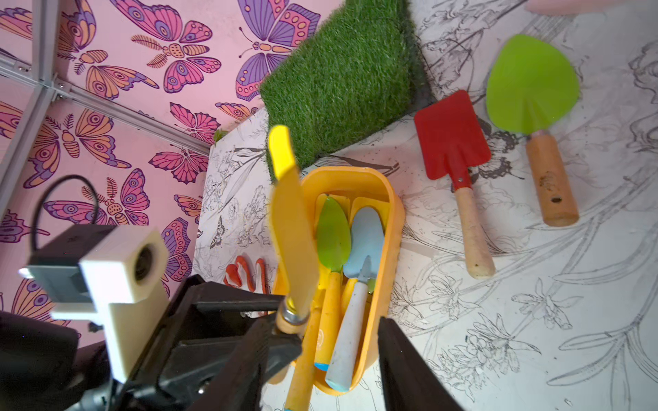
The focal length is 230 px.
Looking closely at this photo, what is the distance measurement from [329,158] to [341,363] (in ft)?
0.96

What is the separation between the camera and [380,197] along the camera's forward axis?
1.021ft

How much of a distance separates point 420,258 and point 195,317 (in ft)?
0.79

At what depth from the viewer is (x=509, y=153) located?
248 millimetres

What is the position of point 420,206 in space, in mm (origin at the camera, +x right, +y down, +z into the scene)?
(125, 5, 296)

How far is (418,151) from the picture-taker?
1.032 feet

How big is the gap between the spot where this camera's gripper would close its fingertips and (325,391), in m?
0.21

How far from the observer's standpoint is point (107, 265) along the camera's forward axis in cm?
11.0

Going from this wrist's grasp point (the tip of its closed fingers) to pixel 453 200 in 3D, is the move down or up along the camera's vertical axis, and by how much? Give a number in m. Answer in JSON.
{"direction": "up", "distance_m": 0.051}

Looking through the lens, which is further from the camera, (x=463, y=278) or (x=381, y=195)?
(x=381, y=195)

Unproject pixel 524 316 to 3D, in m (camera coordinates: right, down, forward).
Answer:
(0.185, 0.099, 0.213)

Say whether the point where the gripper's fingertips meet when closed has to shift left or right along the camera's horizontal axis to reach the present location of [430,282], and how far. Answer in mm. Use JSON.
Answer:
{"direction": "right", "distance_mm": 125}

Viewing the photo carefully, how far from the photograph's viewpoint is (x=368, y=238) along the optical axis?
0.31 metres

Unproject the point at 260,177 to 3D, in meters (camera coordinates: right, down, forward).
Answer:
(-0.149, -0.053, 0.554)

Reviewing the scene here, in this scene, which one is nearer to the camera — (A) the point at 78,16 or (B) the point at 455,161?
(B) the point at 455,161

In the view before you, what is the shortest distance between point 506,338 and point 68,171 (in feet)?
3.00

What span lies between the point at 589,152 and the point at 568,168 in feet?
0.06

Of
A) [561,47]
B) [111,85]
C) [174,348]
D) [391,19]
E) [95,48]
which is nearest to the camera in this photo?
[174,348]

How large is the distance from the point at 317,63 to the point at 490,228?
0.39 metres

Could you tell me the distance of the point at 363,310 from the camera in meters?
0.26

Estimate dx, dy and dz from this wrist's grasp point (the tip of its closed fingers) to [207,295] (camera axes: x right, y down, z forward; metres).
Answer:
(-0.085, 0.013, 0.073)

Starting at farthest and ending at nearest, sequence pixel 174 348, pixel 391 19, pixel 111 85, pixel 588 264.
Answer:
pixel 111 85 → pixel 391 19 → pixel 588 264 → pixel 174 348

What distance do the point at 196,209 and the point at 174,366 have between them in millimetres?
756

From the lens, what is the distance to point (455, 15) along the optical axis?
32.2cm

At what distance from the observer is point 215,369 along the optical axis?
0.451ft

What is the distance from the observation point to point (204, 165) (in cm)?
85.1

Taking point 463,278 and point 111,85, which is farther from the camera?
point 111,85
